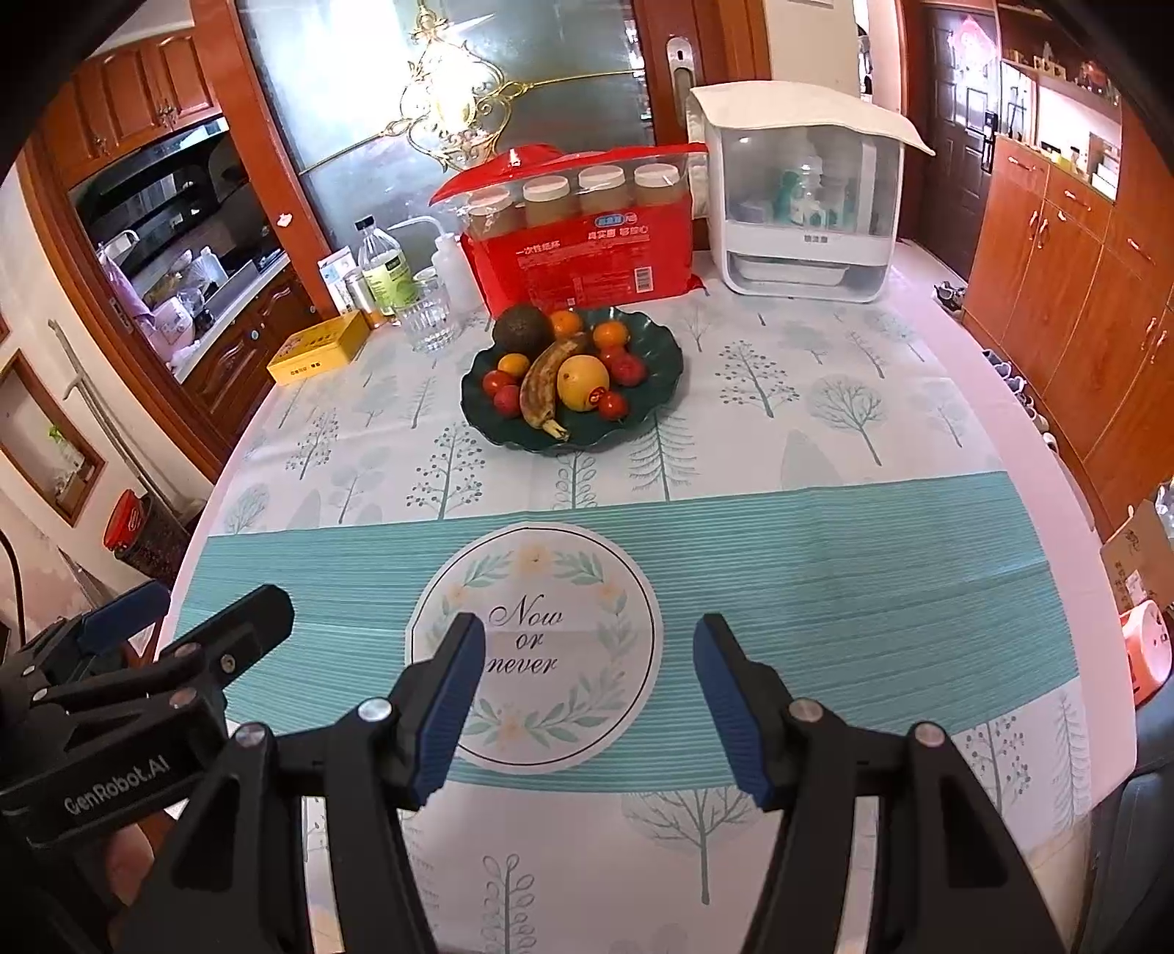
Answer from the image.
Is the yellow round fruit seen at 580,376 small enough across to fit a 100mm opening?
yes

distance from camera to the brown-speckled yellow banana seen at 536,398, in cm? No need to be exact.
approx. 42cm

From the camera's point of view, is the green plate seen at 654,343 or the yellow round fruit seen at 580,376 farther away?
the green plate

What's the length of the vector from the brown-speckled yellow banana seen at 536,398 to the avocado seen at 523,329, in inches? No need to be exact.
approx. 4in

